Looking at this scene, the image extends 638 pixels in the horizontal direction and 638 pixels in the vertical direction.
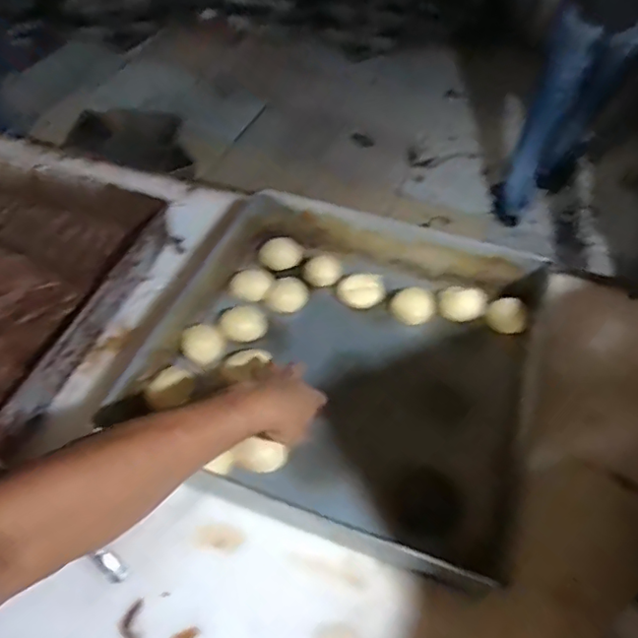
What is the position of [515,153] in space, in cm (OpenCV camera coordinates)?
(73.0, -61.7, 206.3)

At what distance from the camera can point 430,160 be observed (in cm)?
233.8

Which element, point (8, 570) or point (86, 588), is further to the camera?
point (86, 588)

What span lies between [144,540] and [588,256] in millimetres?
2051

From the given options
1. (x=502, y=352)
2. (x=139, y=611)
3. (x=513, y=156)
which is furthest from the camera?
(x=513, y=156)

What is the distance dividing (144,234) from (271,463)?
0.344 m

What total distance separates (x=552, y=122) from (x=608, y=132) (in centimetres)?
68.4

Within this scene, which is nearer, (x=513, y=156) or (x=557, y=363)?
(x=557, y=363)

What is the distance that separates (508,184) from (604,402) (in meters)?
1.562

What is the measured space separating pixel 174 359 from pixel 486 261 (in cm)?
42.2

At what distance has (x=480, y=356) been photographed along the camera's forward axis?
2.287ft

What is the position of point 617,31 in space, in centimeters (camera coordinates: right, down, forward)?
(92.9, -89.5, 172.5)

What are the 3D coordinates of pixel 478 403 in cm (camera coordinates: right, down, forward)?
(19.3, 10.2, 66.9)

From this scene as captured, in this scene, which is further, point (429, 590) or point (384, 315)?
point (384, 315)

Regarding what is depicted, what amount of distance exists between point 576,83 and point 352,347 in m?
1.631

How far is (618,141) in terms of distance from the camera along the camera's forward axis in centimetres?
241.9

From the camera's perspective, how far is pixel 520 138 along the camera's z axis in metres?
2.030

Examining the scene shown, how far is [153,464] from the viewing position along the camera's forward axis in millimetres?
399

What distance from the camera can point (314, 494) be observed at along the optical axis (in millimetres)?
578

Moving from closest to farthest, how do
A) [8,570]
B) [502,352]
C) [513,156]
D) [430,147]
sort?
[8,570], [502,352], [513,156], [430,147]

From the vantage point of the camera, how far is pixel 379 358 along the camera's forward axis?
27.83 inches

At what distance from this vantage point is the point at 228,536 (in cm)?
53.3

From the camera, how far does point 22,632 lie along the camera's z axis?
1.582ft
